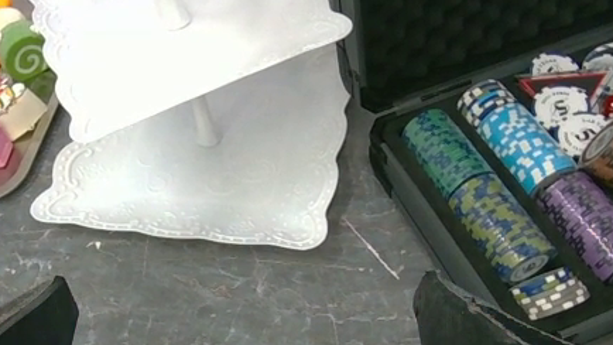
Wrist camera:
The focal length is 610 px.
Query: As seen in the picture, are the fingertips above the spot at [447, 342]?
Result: yes
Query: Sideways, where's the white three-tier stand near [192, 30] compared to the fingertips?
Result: left by 0.039 m
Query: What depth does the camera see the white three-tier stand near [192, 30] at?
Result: roughly 0.438 m
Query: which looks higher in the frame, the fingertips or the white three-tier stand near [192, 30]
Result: the white three-tier stand near [192, 30]
